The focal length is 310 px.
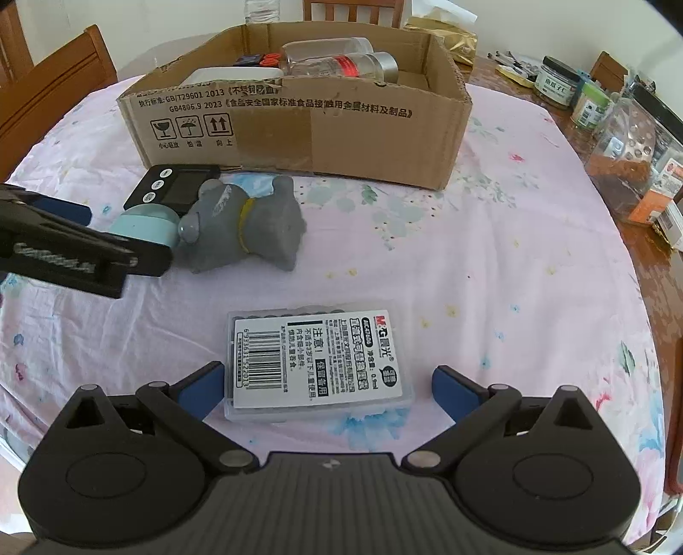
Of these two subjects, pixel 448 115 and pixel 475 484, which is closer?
pixel 475 484

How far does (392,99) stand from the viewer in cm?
15.7

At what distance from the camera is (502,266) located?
18.6cm

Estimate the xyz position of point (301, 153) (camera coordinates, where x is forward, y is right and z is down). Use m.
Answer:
(0.203, -0.020, -0.095)

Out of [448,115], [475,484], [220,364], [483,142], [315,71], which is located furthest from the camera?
[483,142]

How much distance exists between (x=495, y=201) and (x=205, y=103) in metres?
0.224

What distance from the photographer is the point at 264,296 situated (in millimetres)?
172

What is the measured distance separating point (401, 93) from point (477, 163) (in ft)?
0.413

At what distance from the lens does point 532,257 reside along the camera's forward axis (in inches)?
7.55

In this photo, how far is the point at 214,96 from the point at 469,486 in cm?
22.6

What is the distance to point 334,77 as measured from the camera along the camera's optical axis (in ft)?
0.495

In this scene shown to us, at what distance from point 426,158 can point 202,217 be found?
14.4 centimetres

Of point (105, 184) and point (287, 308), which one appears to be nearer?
point (287, 308)

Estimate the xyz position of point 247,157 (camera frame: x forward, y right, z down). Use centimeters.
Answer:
(21.0, -6.1, -9.8)

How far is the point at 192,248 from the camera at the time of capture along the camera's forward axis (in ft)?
0.527

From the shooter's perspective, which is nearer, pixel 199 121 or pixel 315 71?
pixel 199 121

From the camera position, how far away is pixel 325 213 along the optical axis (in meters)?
0.204

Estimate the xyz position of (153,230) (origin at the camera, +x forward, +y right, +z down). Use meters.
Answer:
(0.169, -0.108, -0.038)

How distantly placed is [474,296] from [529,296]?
0.042 m

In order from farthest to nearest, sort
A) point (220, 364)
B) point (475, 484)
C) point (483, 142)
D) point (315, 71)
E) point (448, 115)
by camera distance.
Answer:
point (483, 142)
point (315, 71)
point (448, 115)
point (220, 364)
point (475, 484)

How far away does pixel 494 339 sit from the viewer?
0.160 metres

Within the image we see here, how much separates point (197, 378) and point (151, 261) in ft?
0.274

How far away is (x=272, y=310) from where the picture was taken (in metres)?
0.159
